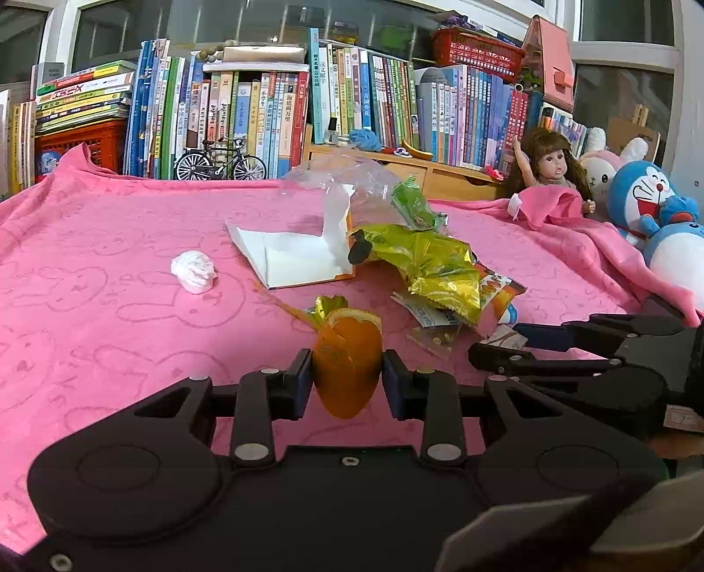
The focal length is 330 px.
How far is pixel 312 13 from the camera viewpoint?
0.65 meters

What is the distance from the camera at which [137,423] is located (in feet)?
0.20

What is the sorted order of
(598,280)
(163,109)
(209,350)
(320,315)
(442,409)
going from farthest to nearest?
(163,109) → (598,280) → (320,315) → (209,350) → (442,409)

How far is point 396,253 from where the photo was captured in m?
0.23

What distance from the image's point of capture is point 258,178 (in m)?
0.59

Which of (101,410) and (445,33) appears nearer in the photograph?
(101,410)

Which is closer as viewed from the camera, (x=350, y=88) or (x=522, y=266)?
(x=522, y=266)

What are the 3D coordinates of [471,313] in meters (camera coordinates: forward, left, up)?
(0.235, -0.091, -0.026)

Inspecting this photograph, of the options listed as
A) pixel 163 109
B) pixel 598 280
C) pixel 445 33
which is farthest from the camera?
pixel 445 33

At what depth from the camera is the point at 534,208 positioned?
534mm

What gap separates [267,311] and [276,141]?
443mm

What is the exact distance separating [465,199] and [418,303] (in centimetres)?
48.6

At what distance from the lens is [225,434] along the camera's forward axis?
14.7 cm

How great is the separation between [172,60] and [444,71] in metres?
0.54

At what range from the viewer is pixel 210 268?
0.831 ft

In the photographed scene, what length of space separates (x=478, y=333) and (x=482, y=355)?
0.04 metres

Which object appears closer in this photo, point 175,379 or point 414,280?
point 175,379

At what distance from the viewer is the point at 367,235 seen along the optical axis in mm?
234

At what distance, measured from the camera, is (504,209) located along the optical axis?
0.61m

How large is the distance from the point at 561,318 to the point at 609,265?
0.20 metres

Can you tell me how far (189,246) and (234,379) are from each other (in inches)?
7.62

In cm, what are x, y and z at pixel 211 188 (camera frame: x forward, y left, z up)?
(50.6, 23.3, 15.2)

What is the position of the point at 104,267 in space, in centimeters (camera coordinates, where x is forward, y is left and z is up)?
(25.3, 23.7, 1.1)
